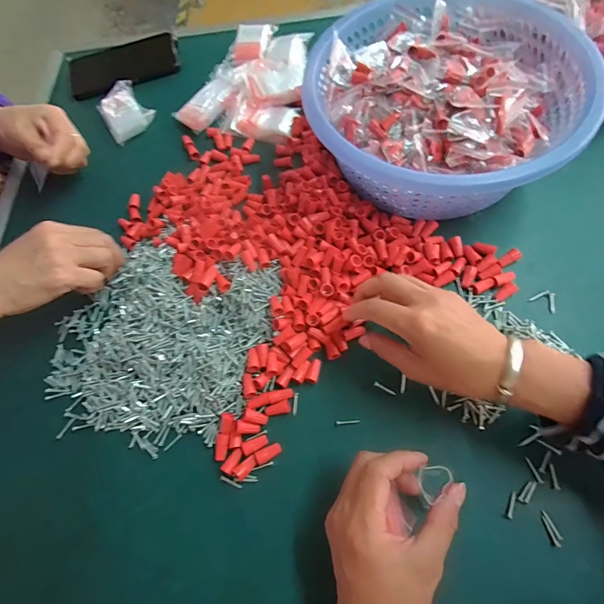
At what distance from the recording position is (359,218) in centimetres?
39.2

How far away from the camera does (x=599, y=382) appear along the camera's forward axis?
234 millimetres

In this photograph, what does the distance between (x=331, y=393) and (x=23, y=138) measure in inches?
17.80

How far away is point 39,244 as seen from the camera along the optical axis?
321 millimetres

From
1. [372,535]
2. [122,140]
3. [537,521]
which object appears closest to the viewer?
[372,535]

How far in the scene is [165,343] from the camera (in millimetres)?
357

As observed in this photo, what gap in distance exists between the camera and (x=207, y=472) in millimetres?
321

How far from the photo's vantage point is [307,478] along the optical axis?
12.21 inches

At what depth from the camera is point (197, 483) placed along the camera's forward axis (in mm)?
321

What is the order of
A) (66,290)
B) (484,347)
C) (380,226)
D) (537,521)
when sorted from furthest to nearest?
(380,226)
(66,290)
(537,521)
(484,347)

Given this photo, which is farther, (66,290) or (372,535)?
(66,290)

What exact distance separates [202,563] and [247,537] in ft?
0.140

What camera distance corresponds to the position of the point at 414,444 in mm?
320

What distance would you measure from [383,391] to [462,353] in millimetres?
100

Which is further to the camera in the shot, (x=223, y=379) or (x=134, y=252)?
(x=134, y=252)

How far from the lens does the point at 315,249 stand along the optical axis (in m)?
0.372

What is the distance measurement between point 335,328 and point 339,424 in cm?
8.8

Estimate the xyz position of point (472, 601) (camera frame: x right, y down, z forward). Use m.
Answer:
(0.130, 0.229, 0.273)

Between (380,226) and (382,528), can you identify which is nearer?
(382,528)

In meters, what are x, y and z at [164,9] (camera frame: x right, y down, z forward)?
(-0.705, -1.502, 1.834)

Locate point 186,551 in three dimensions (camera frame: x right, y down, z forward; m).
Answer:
(-0.098, 0.212, 0.304)

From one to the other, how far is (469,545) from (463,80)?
42.9 cm

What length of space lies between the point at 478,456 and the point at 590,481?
84mm
